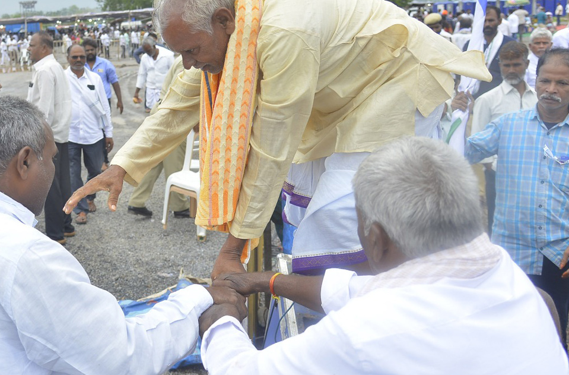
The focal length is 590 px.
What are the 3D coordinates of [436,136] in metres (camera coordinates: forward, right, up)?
(2.77, 0.71, 0.24)

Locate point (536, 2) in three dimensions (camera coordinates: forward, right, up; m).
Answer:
(45.25, 18.97, 13.96)

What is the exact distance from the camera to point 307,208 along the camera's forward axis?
8.60 feet

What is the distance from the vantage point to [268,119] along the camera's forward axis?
2.27m

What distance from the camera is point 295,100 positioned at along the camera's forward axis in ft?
7.30

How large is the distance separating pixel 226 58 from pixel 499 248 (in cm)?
128

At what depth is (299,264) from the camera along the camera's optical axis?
2441mm

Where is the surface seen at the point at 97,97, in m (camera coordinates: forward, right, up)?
(7.07, -2.26, 1.09)

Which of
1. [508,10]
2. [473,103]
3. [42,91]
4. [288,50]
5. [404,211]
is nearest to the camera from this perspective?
[404,211]

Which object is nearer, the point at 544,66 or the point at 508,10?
the point at 544,66

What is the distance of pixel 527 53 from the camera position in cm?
540

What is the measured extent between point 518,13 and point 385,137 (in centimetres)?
1776

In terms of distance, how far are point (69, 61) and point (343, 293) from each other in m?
6.18

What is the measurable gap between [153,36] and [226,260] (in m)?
11.9

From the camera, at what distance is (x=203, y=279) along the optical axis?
495cm

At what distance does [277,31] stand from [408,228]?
3.58 ft

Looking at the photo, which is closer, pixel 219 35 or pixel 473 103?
pixel 219 35

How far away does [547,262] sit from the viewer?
136 inches

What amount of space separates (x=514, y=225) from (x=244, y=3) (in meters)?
2.14

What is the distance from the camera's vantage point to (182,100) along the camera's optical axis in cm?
285

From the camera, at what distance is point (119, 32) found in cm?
4717

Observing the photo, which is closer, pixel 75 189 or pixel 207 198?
pixel 207 198

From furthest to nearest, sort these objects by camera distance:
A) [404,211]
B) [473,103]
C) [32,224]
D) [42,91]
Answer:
[42,91] > [473,103] > [32,224] > [404,211]
